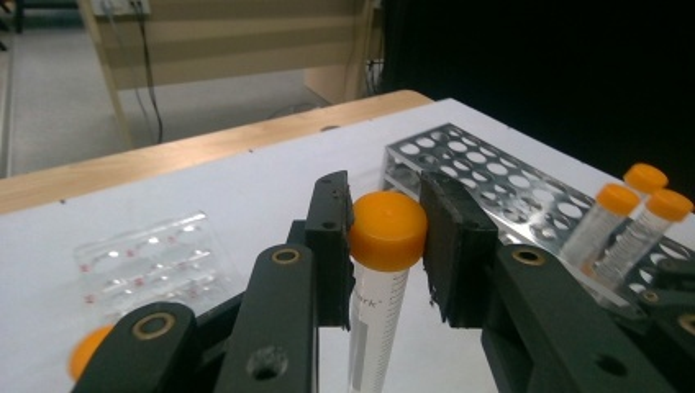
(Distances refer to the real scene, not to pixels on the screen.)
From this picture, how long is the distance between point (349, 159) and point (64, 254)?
11.97 inches

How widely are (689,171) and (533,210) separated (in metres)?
0.764

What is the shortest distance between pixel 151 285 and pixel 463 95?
4.165ft

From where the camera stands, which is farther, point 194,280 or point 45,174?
point 45,174

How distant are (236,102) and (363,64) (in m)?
0.775

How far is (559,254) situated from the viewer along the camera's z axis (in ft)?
0.821

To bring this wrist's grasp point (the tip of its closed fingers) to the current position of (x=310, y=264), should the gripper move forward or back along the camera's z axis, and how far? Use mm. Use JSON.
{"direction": "back", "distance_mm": 43}

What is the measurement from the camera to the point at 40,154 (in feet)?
5.144

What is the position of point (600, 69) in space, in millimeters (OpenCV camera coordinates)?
(622, -313, 867)

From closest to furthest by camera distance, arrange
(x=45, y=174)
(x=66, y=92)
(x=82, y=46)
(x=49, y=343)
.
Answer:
(x=49, y=343)
(x=45, y=174)
(x=66, y=92)
(x=82, y=46)

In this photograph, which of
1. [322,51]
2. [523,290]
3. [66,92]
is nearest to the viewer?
[523,290]

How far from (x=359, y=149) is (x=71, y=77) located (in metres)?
2.578

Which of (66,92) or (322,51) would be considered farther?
(66,92)

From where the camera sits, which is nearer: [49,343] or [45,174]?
[49,343]

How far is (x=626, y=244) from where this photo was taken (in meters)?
0.242

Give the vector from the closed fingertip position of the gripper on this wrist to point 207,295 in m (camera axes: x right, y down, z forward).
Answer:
(-0.090, 0.054, 0.091)

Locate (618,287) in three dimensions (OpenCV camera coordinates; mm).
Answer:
(177, 59, 231)

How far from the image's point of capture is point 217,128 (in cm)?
179.6

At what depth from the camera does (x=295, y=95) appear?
2220mm

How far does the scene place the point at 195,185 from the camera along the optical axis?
0.385 meters

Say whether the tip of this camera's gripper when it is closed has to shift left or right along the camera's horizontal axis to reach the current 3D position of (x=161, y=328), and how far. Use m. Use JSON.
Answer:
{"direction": "left", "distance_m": 0.040}

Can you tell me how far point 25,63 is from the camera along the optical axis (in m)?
2.353

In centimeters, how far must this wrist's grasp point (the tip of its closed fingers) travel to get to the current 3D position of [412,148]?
24.7

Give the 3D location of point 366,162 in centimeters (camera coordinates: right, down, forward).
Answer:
(2.4, -4.3, 45.4)

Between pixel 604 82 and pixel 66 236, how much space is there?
1.085 meters

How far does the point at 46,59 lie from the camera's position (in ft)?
7.922

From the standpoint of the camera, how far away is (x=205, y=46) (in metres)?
1.405
